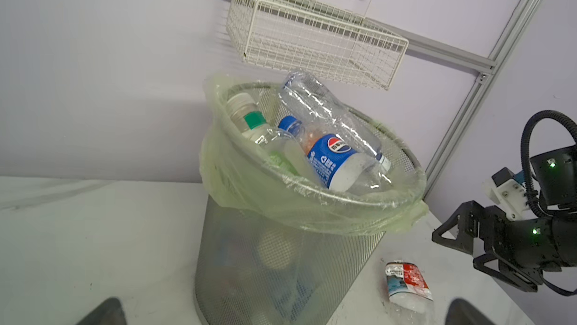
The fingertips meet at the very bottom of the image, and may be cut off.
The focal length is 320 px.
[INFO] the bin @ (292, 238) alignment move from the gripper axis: Right by 0.3 cm and down by 14.2 cm.
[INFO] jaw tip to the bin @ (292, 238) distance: 22.9 cm.
